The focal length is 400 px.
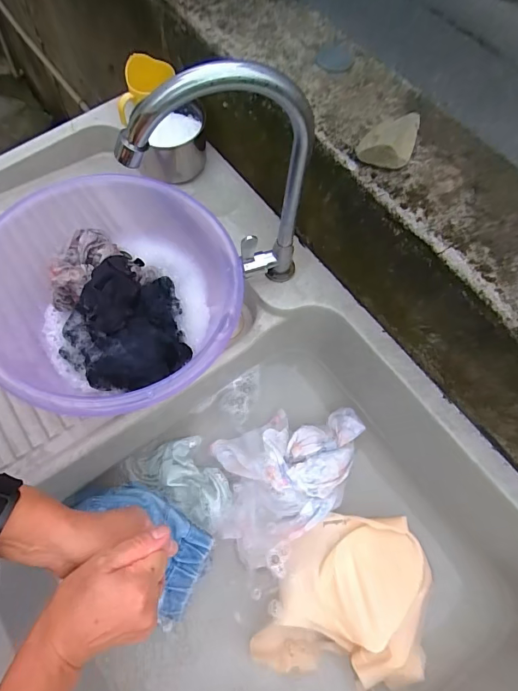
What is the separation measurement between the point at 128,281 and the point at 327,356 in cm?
32.4

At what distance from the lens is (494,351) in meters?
0.405

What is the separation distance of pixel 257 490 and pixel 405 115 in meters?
0.500

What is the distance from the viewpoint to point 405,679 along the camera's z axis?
518 millimetres

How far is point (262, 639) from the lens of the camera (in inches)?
21.47

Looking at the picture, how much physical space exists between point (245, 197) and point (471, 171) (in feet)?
0.923

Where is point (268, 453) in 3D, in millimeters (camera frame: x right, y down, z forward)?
(11, 157, 588)

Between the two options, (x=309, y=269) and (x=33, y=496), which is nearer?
(x=33, y=496)

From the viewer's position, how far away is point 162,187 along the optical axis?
50.7 centimetres

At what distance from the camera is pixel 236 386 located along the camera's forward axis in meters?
0.616

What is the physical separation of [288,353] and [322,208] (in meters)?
0.229

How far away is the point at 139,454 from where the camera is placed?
0.576 m

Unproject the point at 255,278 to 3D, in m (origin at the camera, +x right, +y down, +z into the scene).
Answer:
(-0.007, -0.090, 0.534)

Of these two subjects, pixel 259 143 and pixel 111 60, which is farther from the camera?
pixel 111 60

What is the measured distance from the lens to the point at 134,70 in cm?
56.9

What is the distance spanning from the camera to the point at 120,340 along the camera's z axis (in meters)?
0.427

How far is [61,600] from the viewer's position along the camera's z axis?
0.952ft

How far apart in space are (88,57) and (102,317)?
0.710 meters

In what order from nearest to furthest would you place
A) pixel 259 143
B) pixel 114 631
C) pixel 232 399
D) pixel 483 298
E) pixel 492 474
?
1. pixel 114 631
2. pixel 483 298
3. pixel 492 474
4. pixel 259 143
5. pixel 232 399

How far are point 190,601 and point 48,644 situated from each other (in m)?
0.285

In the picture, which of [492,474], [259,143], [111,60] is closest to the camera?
[492,474]

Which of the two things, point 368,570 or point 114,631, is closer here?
point 114,631

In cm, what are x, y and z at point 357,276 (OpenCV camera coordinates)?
(12.0, -8.6, 51.3)
